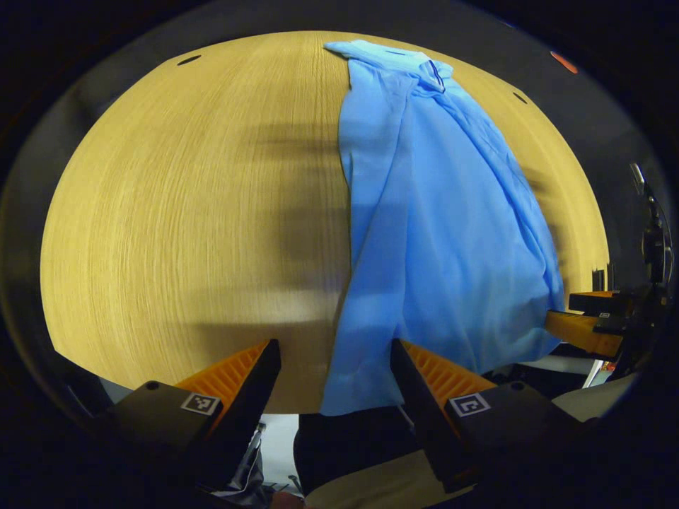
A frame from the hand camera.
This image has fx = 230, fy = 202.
Of the spot at (525, 278) and the spot at (488, 368), which is a longer way from the camera? Answer in a sentence.
The spot at (525, 278) is the farther one.
Who's closer to the camera, the blue shirt at (436, 233) or the spot at (232, 363)? Tell me briefly.
Going with the spot at (232, 363).
closer to camera: the spot at (210, 393) or the spot at (211, 121)? Tell me briefly.
the spot at (210, 393)
please estimate depth for the spot at (354, 230)
Tell me briefly.
163 mm or so.
